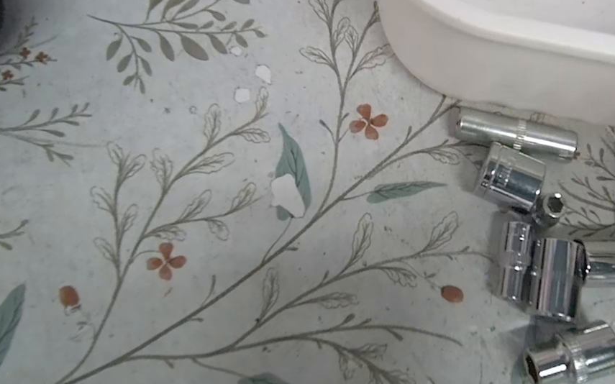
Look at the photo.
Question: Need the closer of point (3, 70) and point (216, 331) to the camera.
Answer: point (216, 331)

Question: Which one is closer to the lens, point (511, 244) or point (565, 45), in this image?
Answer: point (565, 45)

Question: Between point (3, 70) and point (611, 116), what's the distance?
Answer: 8.9 inches

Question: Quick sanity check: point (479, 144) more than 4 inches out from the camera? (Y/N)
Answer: Y

